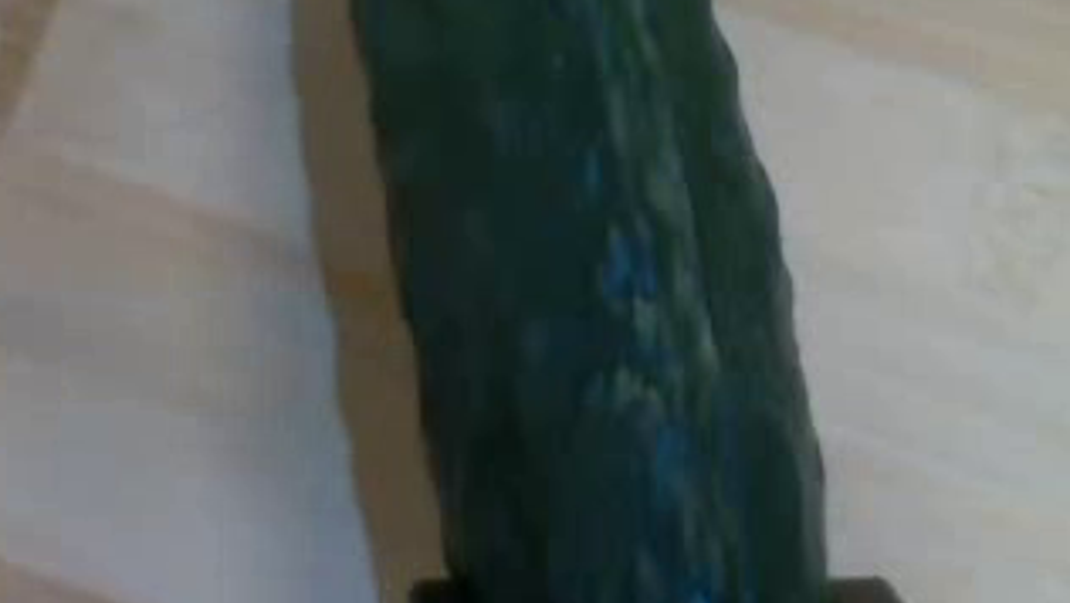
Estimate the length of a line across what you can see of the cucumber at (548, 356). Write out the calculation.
Actual size ≈ 3.2 cm
Opposite edges: (416, 373), (792, 326)
Size in the image = sqrt((792 - 416)^2 + (373 - 326)^2) = 379 px
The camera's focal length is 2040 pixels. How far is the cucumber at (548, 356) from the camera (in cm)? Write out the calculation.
Depth = focal length * actual size / size in the image = 2040 * 3.2 / 379 = 17.2 cm
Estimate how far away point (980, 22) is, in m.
0.252
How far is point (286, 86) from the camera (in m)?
0.251
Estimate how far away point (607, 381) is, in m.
0.164
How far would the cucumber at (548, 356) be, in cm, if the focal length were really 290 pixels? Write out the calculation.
Depth = focal length * actual size / size in the image = 290 * 3.2 / 379 = 2.4 cm
